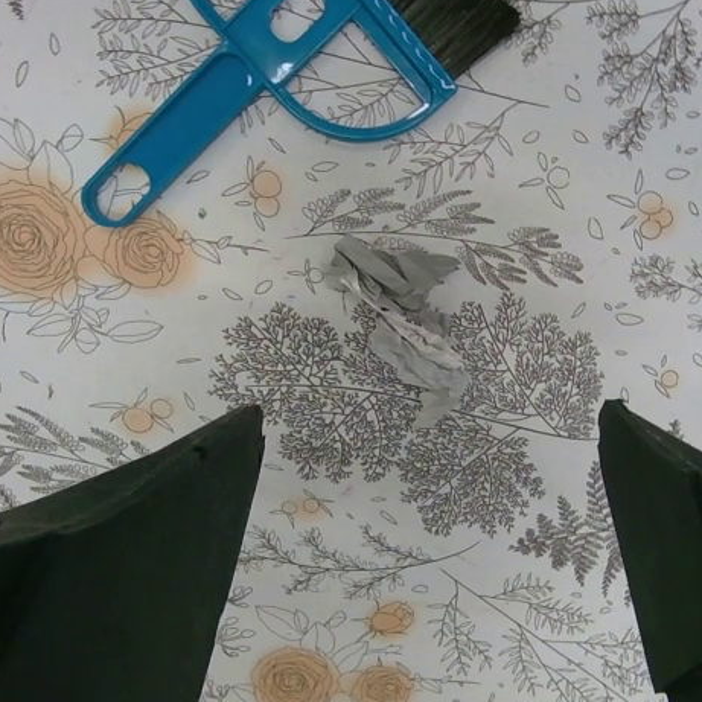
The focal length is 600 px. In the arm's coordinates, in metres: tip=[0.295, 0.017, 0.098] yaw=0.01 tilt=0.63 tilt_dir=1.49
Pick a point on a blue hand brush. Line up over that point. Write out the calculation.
Blue hand brush: at (433, 23)
Going straight down, the gripper lands at: (420, 347)
Offset right in the picture ≈ 0.004 m
Offset up in the picture ≈ 0.110 m
Picture right, in the arm's axes = (cos(yaw), sin(yaw)) = (cos(0.01), sin(0.01)) = (1.000, 0.010)
Picture up, in the arm's axes = (-sin(yaw), cos(yaw)) = (-0.010, 1.000)
Move = offset right · picture right + offset up · picture up = 0.004 · (1.000, 0.010) + 0.110 · (-0.010, 1.000) = (0.003, 0.110) m
New position = tip + move = (0.295, 0.017) + (0.003, 0.110) = (0.298, 0.127) m
Distance to move = √(0.003² + 0.110²) = 0.110 m
Already lined up (within 0.02 m)? 0.110 ≥ 0.02, so no
